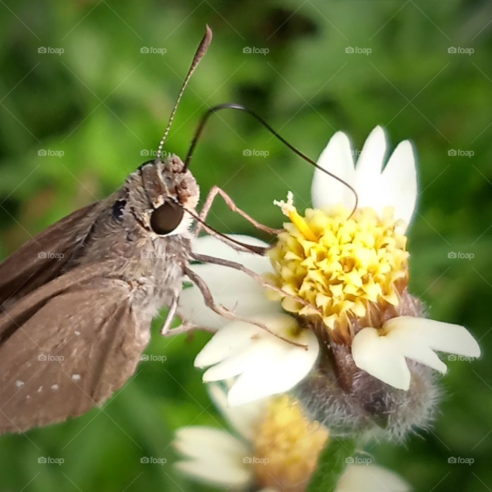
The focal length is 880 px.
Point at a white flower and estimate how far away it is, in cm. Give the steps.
Pixel: (370, 342)
Edge pixels: (228, 395), (415, 200)
Size in pixels = sqrt((415 - 228)^2 + (395 - 200)^2) = 270 px
True size ≈ 1.4 cm
Depth = focal length * true size / size in pixels = 880 * 1.4 / 270 = 4.6 cm
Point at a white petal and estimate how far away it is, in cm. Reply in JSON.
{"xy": [409, 347], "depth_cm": 4.4}
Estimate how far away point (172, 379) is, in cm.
5.8
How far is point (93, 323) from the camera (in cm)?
5.1
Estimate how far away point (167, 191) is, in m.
0.048
